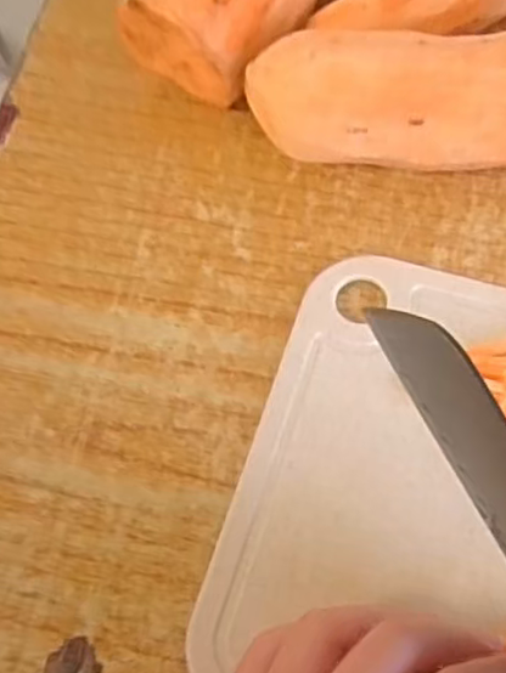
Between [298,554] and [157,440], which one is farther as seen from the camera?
[157,440]

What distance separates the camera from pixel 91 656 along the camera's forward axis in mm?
250

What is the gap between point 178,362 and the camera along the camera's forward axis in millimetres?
294

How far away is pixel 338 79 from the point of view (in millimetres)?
285

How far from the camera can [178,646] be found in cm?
24.9

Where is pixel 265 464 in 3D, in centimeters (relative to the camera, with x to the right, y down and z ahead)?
(0.5, 4.5, 27.0)

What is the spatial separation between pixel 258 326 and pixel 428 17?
0.135 metres

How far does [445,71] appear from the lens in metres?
0.279

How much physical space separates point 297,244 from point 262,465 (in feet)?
0.300

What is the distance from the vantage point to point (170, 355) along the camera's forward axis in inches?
11.62

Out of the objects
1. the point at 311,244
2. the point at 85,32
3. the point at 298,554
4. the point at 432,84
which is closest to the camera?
the point at 298,554

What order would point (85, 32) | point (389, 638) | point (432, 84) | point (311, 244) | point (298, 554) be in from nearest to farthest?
point (389, 638)
point (298, 554)
point (432, 84)
point (311, 244)
point (85, 32)

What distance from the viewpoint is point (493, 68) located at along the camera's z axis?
278 millimetres

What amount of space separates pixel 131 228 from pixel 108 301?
0.031m

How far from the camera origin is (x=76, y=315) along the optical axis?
30.6 centimetres

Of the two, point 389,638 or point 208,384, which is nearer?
point 389,638

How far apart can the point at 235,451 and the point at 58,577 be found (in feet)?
0.240

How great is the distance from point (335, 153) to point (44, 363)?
0.436 feet

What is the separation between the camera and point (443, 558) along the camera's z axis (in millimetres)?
252

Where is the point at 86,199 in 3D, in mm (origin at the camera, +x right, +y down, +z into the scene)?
(-63, -51, 324)

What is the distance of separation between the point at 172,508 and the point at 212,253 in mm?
101

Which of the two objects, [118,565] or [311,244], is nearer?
[118,565]

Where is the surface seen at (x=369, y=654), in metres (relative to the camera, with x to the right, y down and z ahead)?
(0.032, 0.089, 0.204)
